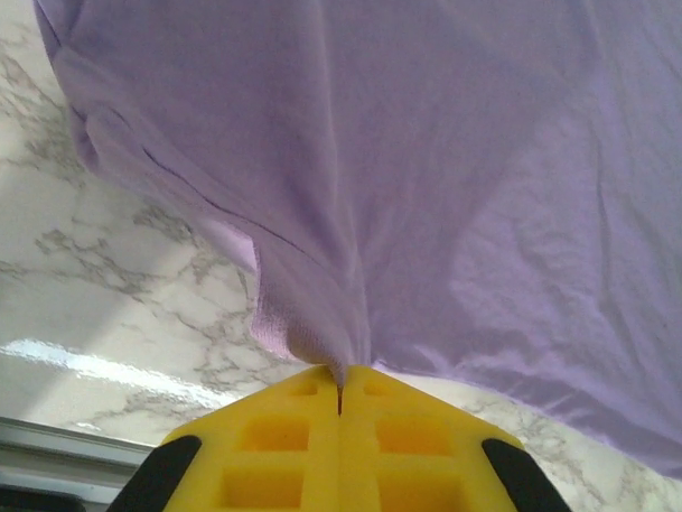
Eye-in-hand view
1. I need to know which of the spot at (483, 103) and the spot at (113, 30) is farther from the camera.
spot at (483, 103)
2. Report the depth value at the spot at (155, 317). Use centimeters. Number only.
21.7
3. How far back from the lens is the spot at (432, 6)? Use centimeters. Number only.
26.1
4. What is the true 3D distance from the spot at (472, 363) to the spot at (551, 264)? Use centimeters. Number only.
10.2
